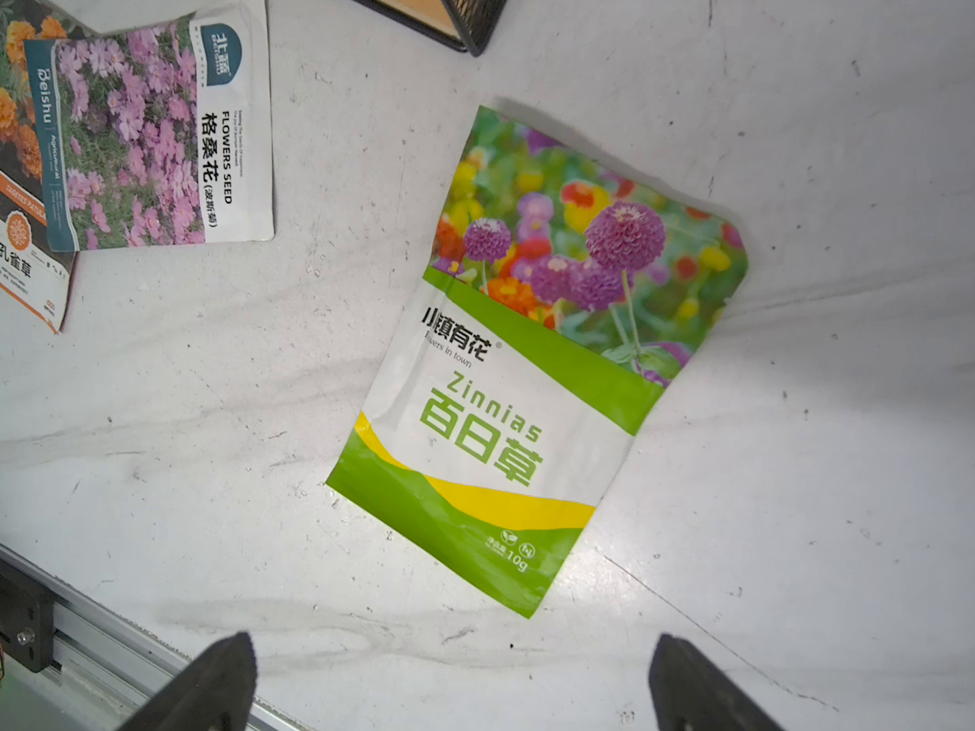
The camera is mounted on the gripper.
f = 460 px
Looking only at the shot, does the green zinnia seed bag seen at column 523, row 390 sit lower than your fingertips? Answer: no
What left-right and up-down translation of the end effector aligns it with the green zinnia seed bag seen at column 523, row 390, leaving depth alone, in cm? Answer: 2.8 centimetres to the right; 0.4 centimetres up
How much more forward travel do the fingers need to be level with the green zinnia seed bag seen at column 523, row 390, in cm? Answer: 11.7 centimetres
